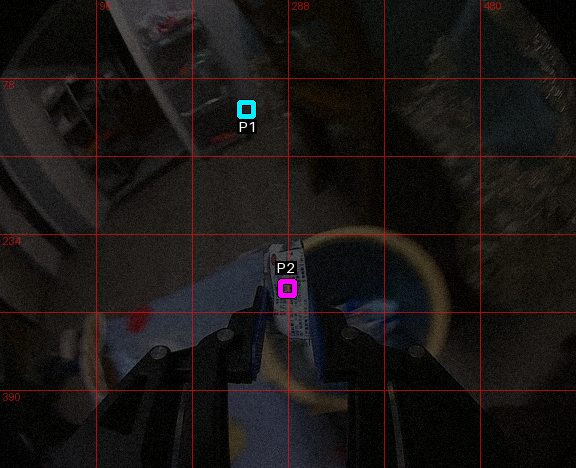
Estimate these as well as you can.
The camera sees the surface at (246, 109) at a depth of 1281 mm.
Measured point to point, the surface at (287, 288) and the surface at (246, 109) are 1484 mm apart.
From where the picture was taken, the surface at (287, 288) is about 120 mm away.
